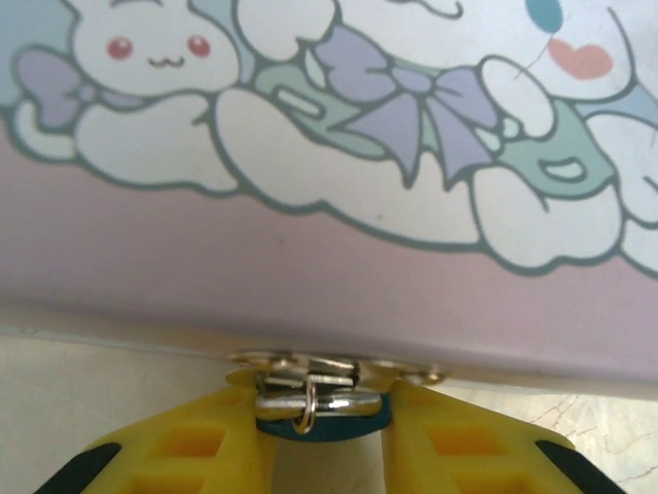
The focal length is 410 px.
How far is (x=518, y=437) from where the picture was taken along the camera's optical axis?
0.210 feet

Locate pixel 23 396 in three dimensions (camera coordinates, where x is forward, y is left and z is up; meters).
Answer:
(0.088, 0.066, -0.033)

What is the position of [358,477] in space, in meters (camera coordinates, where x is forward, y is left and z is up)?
(0.100, -0.009, -0.057)

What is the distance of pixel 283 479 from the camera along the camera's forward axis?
9.6 cm

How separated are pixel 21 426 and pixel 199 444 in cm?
4.7

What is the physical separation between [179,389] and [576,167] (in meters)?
0.092

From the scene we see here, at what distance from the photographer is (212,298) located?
0.035 m

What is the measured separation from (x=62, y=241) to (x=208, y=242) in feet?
0.039

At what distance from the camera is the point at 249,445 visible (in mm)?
65

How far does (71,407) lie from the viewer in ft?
0.295

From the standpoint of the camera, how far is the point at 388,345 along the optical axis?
0.037m

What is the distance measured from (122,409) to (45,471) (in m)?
0.018

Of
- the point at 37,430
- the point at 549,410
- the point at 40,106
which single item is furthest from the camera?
the point at 549,410

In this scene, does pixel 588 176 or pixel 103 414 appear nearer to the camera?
pixel 588 176

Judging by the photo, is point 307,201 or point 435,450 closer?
point 307,201

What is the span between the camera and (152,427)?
6.8 cm

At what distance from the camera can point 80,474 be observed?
0.056 m
